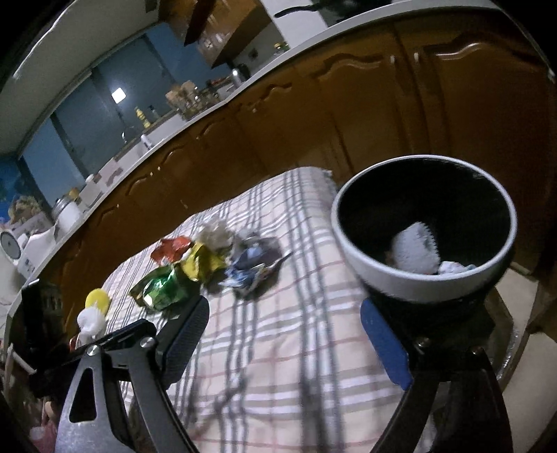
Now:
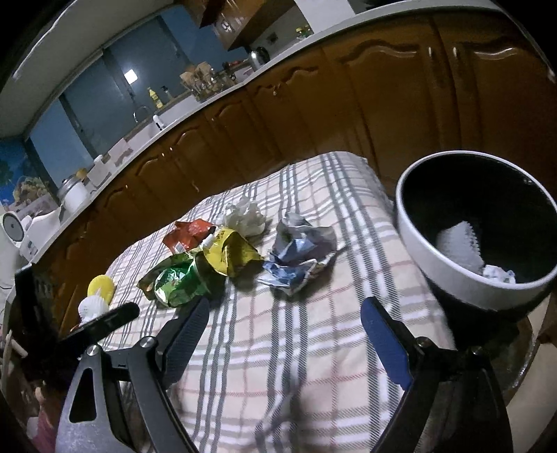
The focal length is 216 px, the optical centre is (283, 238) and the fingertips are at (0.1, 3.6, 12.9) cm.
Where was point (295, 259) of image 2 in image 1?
[248, 264]
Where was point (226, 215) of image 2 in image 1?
[198, 231]
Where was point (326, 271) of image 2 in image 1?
[274, 273]
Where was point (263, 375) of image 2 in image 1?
[222, 358]
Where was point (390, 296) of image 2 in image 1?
[320, 291]
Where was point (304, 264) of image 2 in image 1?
[254, 268]
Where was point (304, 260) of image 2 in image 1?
[255, 265]
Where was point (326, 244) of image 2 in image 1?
[273, 251]
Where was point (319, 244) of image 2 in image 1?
[268, 251]
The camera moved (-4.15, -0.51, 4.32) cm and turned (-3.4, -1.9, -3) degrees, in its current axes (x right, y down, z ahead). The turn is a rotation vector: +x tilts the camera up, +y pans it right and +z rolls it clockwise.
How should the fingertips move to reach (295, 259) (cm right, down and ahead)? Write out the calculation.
Same point in image 1: (248, 264)
Lens distortion: small
Without the rotation = (248, 264) rotated by (3.4, 1.9, 3) degrees = (255, 249)
Shift in x = 255 − 295 = -40 px
Pixels from centre = 255 − 283 = -28 px
Depth = (focal length × move right − pixels from centre × move ahead) ÷ shift = (216 × (-4.15) − (-28) × 4.32) ÷ (-40) = (-896.4 − (-120.96)) ÷ (-40) = -775.44 ÷ (-40) = 19.4 cm
Right of the camera = (x − centre x) × depth ÷ focal length = (295 − 283) × 19.4 ÷ 216 = 1.1 cm
Down from the camera = (y − centre y) × depth ÷ focal length = (259 − 238) × 19.4 ÷ 216 = 1.9 cm
Offset = (right, down, depth) − fingertips = (1.1, 1.9, 19.4) − (0.1, 3.6, 12.9) = (1.0, -1.7, 6.5) cm
Would the fingertips close on that exact spot? no
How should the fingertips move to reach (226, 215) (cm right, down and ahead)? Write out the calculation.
Same point in image 1: (198, 231)
Lens distortion: too large to triangulate
Estimated depth ≈ 26.1 cm
Right of the camera ≈ -7.1 cm
Down from the camera ≈ -3.0 cm
Offset = (right, down, depth) − fingertips = (-7.1, -3.0, 26.1) − (0.1, 3.6, 12.9) = (-7.2, -6.6, 13.2) cm
Would the fingertips close on that exact spot? no
